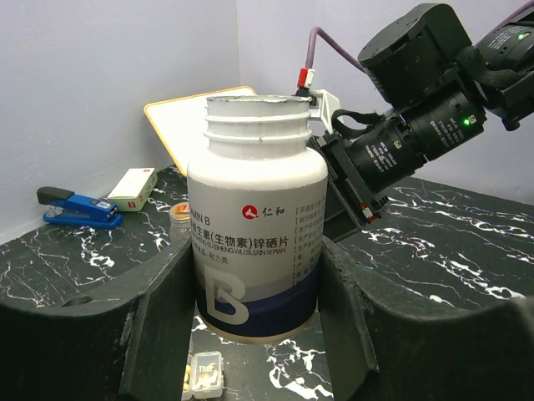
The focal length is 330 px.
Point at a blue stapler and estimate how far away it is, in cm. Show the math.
Position in the image: (71, 209)
Endpoints: (77, 225), (80, 195)
Apparent size = √((80 − 77)² + (225 − 195)²) = 30 px
Actual size ≈ 5.4 cm
Distance = focal length × actual size / apparent size = 330 × 5.4 / 30 = 59.4 cm
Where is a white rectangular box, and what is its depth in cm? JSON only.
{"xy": [130, 194], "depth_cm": 59.3}
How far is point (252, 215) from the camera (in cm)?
10.0
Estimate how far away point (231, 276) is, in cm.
10.8
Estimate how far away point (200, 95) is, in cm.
79.1
